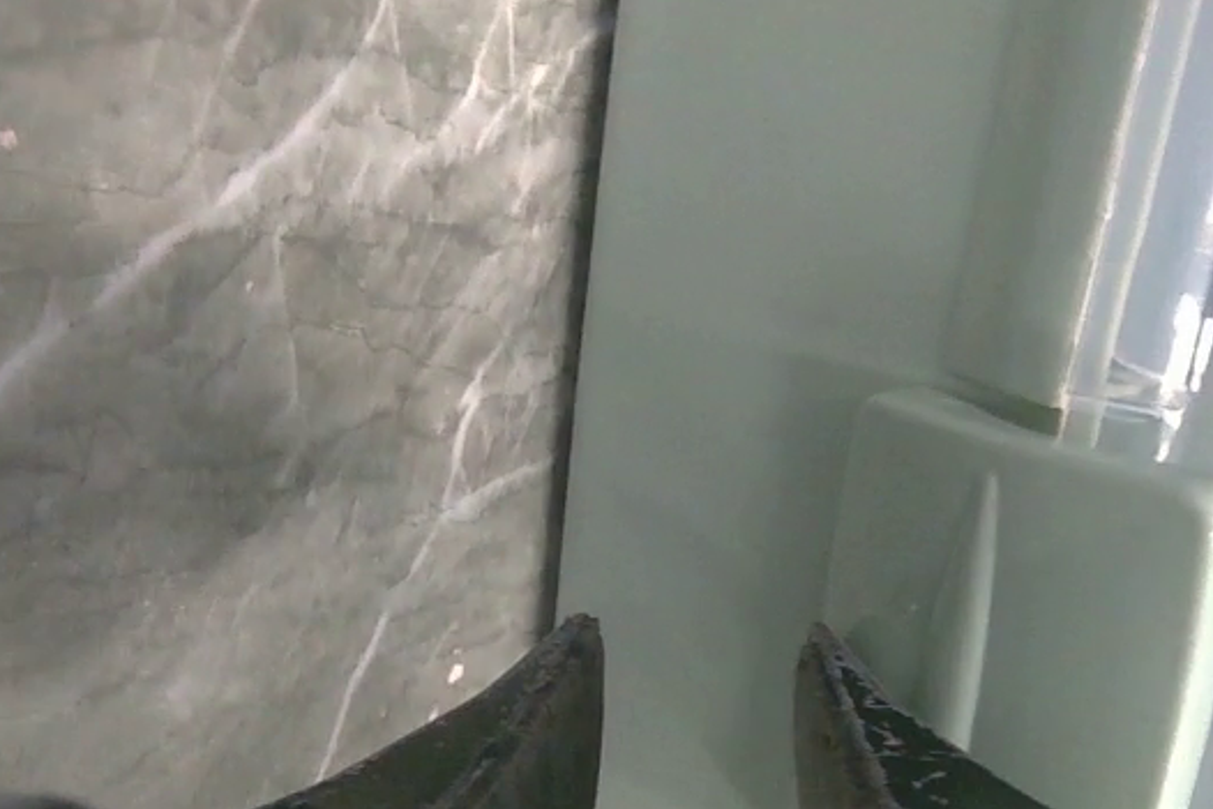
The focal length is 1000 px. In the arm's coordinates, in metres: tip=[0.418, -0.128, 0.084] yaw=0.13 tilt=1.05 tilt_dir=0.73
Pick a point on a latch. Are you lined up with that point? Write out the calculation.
Latch: at (1048, 618)
Spot straight below the gripper: (701, 636)
Offset right in the image ~ 0.004 m
Offset up in the image ~ 0.016 m
Image right, in the arm's axes = (cos(yaw), sin(yaw)) = (cos(0.13), sin(0.13)) = (0.992, 0.130)
Image up, in the arm's axes = (-sin(yaw), cos(yaw)) = (-0.130, 0.992)
Move = offset right * image right + offset up * image up = 0.004 * (0.992, 0.130) + 0.016 * (-0.130, 0.992) = (0.002, 0.016) m
Goal = tip + move = (0.418, -0.128) + (0.002, 0.016) = (0.420, -0.112) m
Distance to move = sqrt(0.002**2 + 0.016**2) = 0.016 m
Lined up (within 0.02 m)? 0.016 < 0.02, so yes
